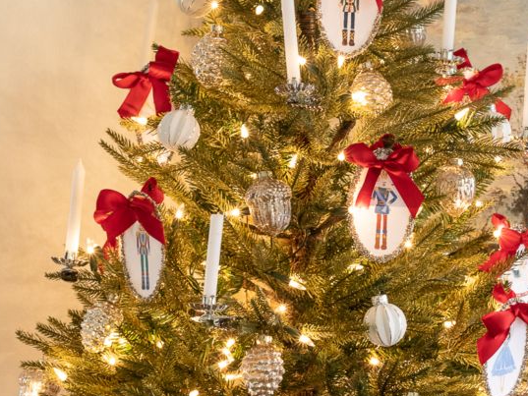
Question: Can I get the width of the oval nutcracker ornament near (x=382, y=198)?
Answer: About 0.09 metres

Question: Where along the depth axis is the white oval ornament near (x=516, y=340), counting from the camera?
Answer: About 2.15 metres

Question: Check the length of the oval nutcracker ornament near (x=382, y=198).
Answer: About 0.15 metres

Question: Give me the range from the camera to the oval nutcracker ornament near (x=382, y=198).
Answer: About 2.09 metres

